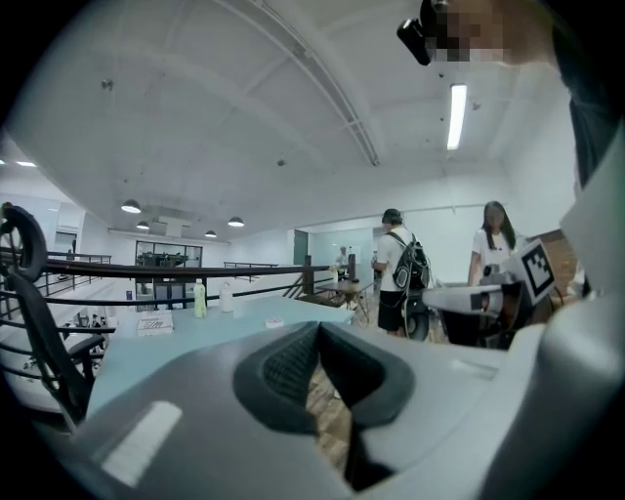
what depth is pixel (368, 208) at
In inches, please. 132.1 inches
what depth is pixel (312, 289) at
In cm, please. 207.5 centimetres
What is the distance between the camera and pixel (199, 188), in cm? 400.5 centimetres
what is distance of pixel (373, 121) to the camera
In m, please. 1.998 metres
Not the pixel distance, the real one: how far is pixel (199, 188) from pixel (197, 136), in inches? 94.2 inches
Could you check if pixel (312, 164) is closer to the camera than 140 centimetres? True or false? False
